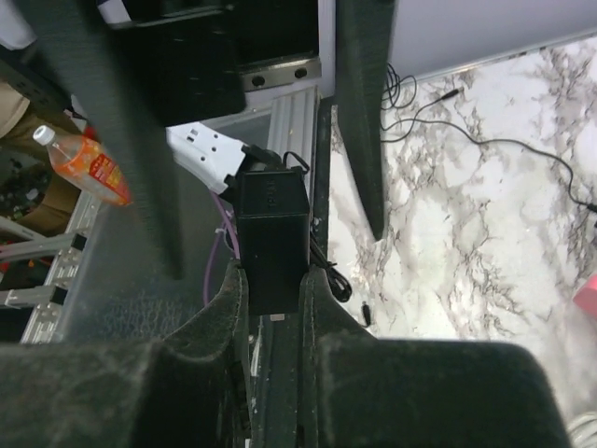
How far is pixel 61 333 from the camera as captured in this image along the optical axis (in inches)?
26.44

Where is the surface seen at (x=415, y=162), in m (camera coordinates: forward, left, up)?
(0.543, -0.170, 0.095)

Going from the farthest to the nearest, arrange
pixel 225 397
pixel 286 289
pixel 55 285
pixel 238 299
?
pixel 55 285
pixel 286 289
pixel 238 299
pixel 225 397

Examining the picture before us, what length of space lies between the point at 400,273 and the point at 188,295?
335mm

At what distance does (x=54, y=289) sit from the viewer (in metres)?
0.698

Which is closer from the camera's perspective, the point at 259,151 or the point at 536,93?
the point at 259,151

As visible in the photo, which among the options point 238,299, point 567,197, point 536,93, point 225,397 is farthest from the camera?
point 536,93

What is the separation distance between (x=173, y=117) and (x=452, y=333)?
37.7 cm

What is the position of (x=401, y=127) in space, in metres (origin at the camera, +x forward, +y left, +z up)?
(0.584, -0.160, 0.159)

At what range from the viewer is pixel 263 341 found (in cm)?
50.3

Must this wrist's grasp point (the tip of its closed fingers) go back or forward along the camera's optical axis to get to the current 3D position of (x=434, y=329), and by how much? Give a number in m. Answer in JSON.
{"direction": "forward", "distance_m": 0.276}

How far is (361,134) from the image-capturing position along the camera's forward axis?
12.2 centimetres

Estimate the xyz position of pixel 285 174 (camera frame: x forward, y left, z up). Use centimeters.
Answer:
(14.2, 0.6, 2.0)

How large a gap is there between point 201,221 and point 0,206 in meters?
2.006

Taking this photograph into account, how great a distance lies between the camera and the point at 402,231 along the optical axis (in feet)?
1.642

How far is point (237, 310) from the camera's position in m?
0.098

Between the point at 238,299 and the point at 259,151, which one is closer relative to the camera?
the point at 238,299

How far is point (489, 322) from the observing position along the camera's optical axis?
0.407 meters

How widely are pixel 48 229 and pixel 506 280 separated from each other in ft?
7.484

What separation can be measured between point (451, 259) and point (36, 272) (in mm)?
836

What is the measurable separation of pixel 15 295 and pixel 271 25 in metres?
0.850

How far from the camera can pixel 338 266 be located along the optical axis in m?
0.513

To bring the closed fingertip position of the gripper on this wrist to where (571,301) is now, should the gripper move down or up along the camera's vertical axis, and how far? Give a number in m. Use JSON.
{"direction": "down", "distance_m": 0.060}

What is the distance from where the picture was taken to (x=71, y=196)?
200.4 centimetres

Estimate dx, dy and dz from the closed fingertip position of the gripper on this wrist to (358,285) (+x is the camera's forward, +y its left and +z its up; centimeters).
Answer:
(34.0, -8.2, -5.9)

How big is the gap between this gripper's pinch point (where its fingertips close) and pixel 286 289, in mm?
14

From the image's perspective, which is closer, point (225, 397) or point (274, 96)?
point (225, 397)
